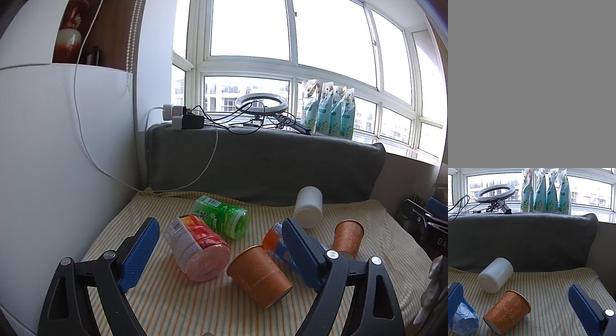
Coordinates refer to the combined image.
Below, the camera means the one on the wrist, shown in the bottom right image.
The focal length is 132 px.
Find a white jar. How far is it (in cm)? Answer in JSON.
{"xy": [495, 274], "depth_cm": 34.1}
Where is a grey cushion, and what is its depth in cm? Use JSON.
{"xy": [502, 240], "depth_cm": 46.0}
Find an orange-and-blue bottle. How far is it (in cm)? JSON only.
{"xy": [462, 315], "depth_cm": 20.7}
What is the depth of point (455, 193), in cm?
108.7
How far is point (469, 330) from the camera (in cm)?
21.7
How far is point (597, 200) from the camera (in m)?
1.108
